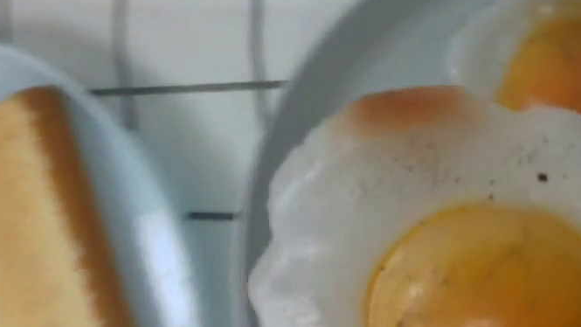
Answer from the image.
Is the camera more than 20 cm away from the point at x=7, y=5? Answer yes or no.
yes
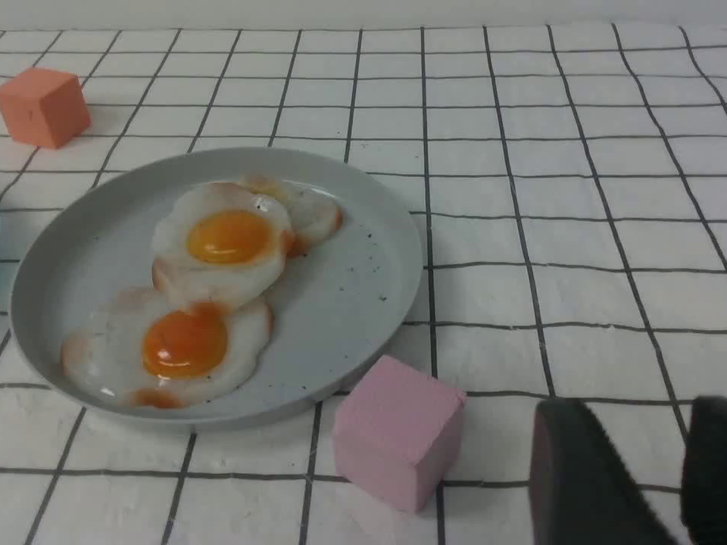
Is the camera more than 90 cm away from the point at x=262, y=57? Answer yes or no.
no
